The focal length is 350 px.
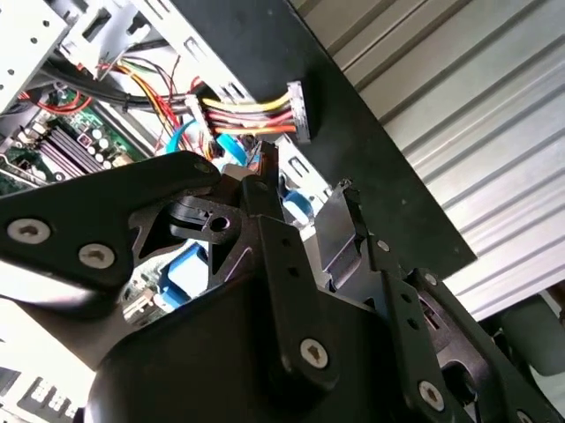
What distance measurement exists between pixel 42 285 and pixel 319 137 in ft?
0.41

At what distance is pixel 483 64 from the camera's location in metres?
0.30

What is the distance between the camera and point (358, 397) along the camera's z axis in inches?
2.64

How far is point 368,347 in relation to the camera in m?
0.08

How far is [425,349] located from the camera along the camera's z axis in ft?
0.26

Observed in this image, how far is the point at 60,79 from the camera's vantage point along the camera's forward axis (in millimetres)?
222

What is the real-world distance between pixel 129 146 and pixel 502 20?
1.124 ft

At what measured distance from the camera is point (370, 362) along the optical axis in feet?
0.25

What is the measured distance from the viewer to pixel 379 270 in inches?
4.00

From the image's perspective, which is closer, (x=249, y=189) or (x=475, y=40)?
(x=249, y=189)

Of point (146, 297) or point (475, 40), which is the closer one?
point (475, 40)

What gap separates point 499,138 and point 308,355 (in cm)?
35.0

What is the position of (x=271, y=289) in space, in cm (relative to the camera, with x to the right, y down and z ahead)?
(-0.2, 1.7, 7.2)

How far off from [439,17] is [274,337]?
31.5 cm

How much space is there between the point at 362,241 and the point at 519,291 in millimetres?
407

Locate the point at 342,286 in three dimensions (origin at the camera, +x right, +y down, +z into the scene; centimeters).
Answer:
(2.0, 2.5, 11.4)

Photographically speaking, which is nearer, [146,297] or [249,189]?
[249,189]

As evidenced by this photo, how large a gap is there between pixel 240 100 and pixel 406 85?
212 mm

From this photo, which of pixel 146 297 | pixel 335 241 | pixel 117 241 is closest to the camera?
pixel 117 241

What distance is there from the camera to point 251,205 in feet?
0.35

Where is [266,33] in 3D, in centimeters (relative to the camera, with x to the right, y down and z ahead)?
(-0.6, -7.0, 13.9)

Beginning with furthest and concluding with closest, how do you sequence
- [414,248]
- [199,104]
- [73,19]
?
[73,19] > [414,248] > [199,104]

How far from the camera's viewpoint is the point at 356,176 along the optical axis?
0.548 ft
